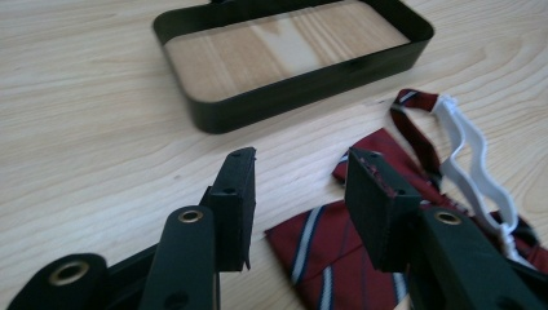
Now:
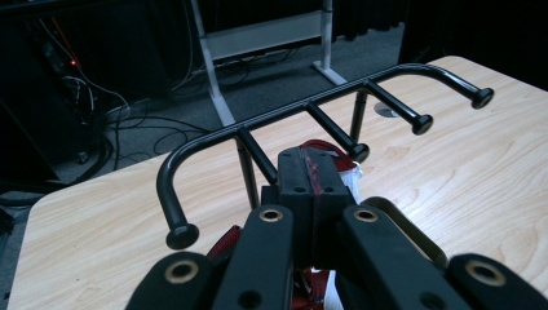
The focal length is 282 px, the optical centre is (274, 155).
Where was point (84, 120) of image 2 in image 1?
out of view
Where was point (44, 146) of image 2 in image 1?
out of view
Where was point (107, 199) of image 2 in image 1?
out of view
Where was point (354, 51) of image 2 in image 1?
out of view
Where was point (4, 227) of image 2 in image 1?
out of view
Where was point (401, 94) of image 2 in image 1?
out of view
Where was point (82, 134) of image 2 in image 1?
out of view
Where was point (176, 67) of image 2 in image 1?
out of view
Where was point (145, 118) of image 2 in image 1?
out of view
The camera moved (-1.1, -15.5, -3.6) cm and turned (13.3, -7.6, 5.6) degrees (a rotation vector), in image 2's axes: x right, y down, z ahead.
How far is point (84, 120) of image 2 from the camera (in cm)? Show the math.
Same point in image 1: out of view, so can't triangulate
Depth ~ 138.3 cm
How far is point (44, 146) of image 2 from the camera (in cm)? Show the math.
Same point in image 1: out of view, so can't triangulate
Depth ~ 122.6 cm
